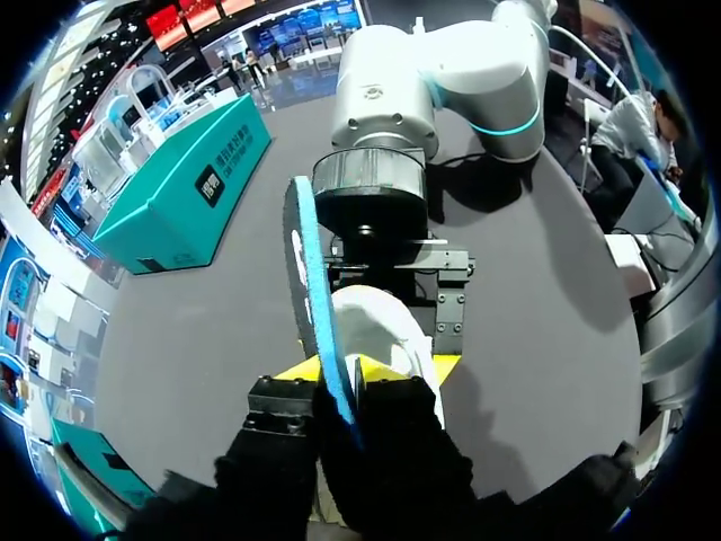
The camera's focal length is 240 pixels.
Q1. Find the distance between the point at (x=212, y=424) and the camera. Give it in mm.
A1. 196

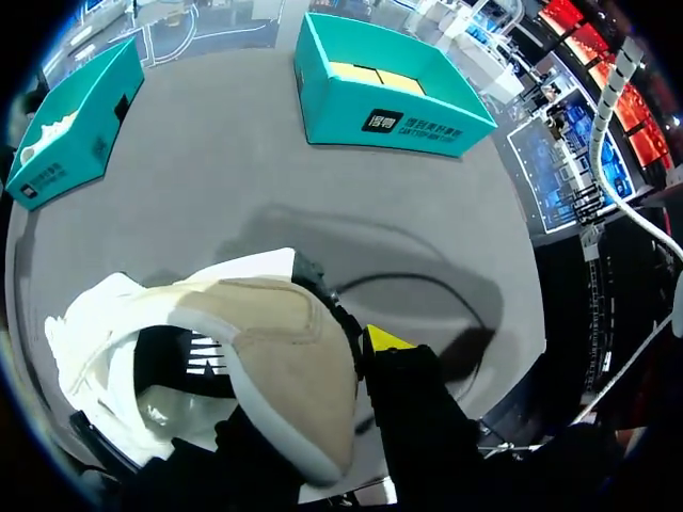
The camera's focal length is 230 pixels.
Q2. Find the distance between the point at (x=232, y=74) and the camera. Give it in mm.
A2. 339

